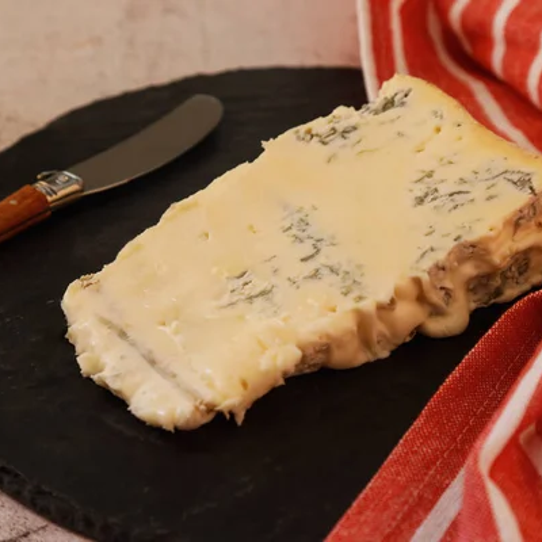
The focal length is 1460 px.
how wide would u say the metal ferrule on handle located at [58, 187] is
Tell me briefly. Roughly 1.2 cm.
The metal knife blade located at [136, 152] or the blue cheese located at [323, 259]: which one is nearer the camera? Tell me briefly. Closer: the blue cheese
How far away from the viewer does the metal ferrule on handle located at [58, 187] sit? Tell me briefly. 48.0 cm.
